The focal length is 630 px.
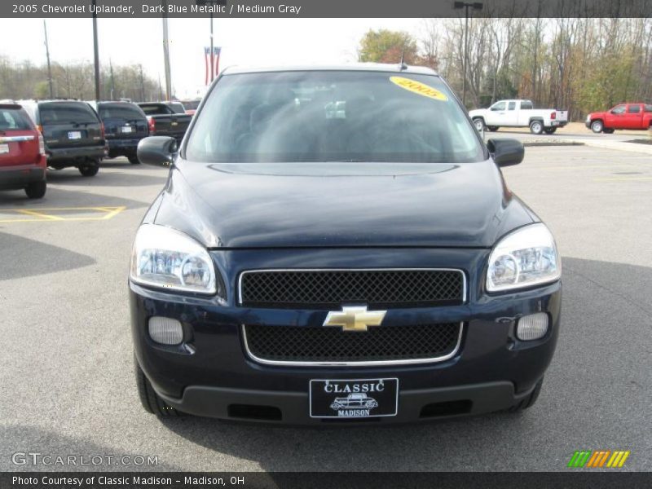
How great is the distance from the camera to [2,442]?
9.80 feet

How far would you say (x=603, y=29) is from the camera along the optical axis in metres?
57.9

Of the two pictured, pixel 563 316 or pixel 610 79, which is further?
pixel 610 79

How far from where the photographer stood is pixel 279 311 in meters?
2.43

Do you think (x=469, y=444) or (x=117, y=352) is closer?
(x=469, y=444)

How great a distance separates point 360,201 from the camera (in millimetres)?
2842

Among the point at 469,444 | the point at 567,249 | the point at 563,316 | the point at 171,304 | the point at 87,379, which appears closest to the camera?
the point at 171,304

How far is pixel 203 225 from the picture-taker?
8.85 feet

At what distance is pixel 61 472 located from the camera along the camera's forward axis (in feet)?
9.04

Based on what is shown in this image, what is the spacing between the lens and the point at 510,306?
8.33 feet

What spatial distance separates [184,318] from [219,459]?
2.57 feet

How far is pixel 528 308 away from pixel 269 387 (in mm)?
1091

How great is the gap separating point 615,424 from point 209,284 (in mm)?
2154

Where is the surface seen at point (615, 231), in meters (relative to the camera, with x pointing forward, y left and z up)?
(7.95, -3.64, 0.16)

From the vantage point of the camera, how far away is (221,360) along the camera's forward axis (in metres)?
2.47

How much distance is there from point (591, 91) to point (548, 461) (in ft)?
186

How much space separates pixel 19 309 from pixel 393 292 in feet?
12.3

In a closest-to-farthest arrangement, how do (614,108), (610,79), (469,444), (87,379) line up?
(469,444)
(87,379)
(614,108)
(610,79)

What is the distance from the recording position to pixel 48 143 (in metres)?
13.6

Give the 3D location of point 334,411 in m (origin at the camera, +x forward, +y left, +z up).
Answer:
(2.47, -0.03, -0.65)

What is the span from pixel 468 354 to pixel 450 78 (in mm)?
67951

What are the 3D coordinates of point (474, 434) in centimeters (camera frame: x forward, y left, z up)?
(310, -73, -93)

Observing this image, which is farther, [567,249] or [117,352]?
[567,249]
